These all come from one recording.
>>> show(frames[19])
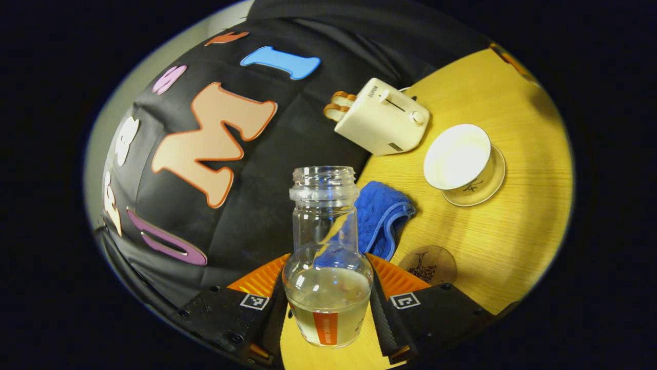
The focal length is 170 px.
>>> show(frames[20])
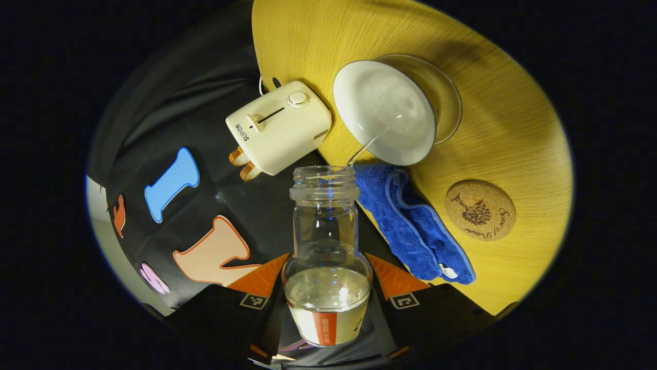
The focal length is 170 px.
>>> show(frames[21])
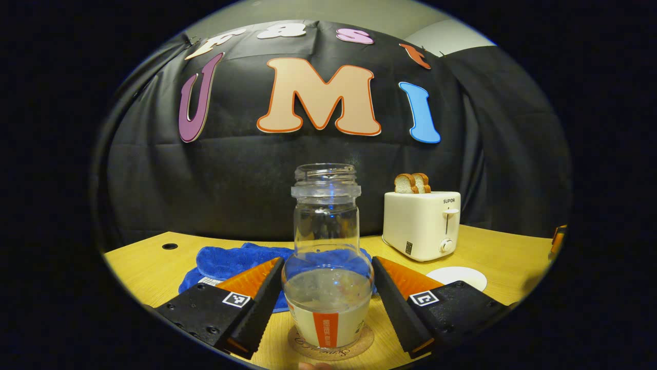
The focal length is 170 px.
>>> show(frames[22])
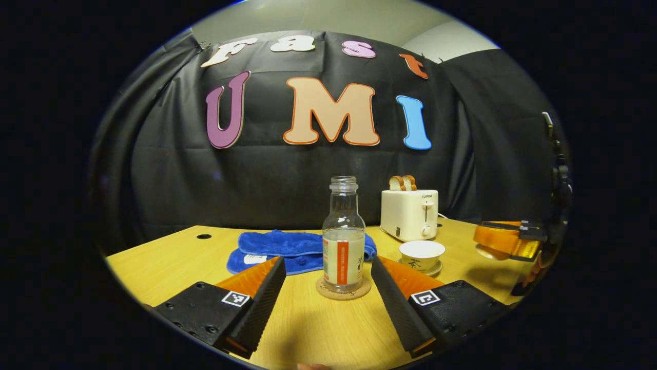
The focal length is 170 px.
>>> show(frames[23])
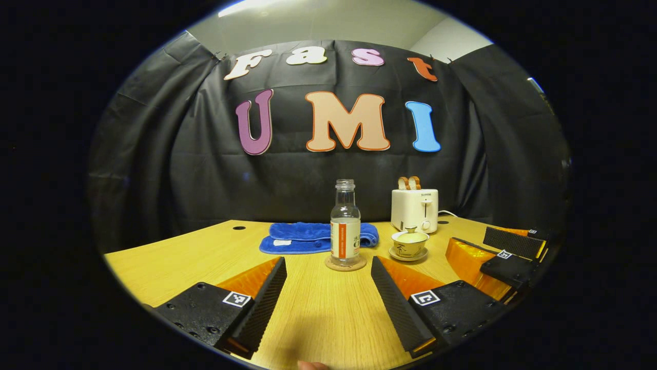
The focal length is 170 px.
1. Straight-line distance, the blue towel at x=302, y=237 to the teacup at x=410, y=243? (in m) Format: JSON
{"estimate_m": 0.312}
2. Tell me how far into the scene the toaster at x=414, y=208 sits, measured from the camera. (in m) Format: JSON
{"estimate_m": 0.463}
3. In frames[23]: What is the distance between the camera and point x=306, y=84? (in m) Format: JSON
{"estimate_m": 0.624}
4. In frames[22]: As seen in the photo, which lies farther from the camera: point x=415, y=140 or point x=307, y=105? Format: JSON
{"estimate": "point x=415, y=140"}
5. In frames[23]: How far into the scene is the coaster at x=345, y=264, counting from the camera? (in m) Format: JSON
{"estimate_m": 0.307}
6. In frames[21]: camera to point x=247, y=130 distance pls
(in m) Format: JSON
{"estimate_m": 0.373}
